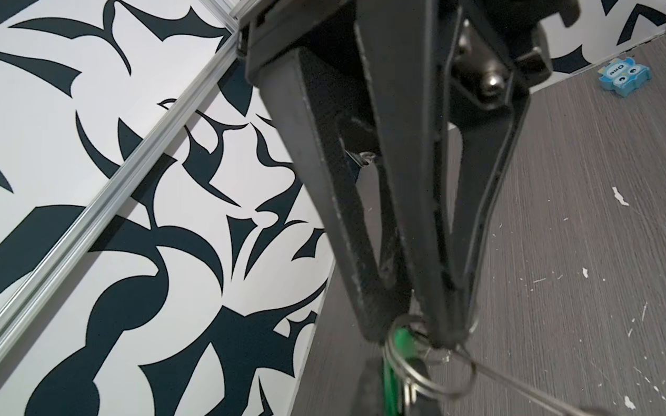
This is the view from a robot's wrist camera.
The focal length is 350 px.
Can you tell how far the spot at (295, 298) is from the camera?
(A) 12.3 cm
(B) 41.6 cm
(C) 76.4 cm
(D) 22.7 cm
C
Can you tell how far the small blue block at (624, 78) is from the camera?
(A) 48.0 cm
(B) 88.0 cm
A
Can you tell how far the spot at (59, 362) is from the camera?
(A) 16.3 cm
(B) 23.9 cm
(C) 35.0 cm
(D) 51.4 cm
D
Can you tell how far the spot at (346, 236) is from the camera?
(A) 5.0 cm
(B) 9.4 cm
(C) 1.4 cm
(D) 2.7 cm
B
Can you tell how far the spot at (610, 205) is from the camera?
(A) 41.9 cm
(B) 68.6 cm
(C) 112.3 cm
A
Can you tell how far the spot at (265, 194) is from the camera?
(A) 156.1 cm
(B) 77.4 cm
B
